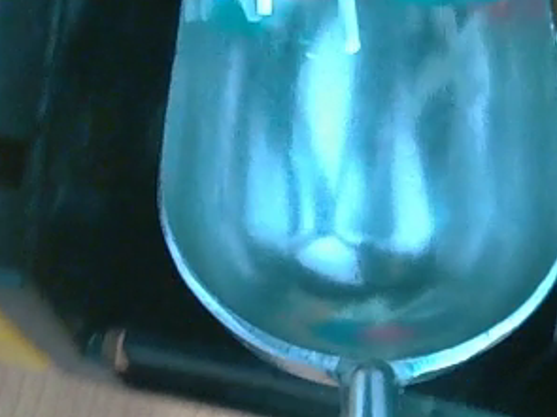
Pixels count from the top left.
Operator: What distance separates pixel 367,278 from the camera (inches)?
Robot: 4.3 inches
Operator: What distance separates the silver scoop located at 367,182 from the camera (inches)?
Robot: 4.5 inches
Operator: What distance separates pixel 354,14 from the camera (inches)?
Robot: 5.0 inches
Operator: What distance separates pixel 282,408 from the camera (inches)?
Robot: 5.7 inches
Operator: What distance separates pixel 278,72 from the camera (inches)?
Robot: 4.8 inches
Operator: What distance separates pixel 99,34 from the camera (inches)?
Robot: 4.3 inches
